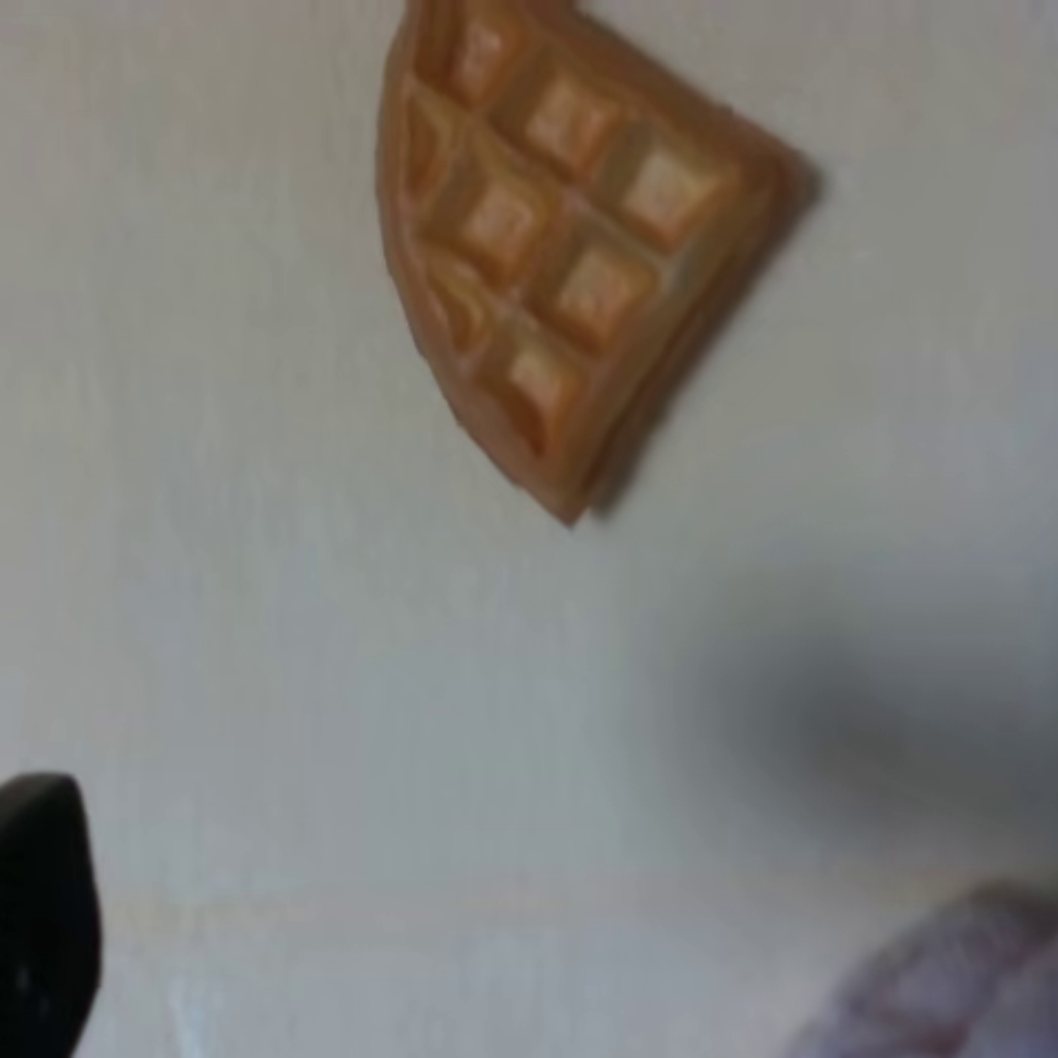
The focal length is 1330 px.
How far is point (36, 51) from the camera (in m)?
0.29
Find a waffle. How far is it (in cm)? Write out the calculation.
Position in the image: (578, 210)
Endpoints: (431, 366), (638, 54)
Size in pixels = √((638 − 431)² + (366 − 54)²) = 374 px
Real size ≈ 7.2 cm
Distance = focal length × real size / size in pixels = 1330 × 7.2 / 374 = 25.6 cm
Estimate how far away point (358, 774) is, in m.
0.30
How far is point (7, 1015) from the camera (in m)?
0.11
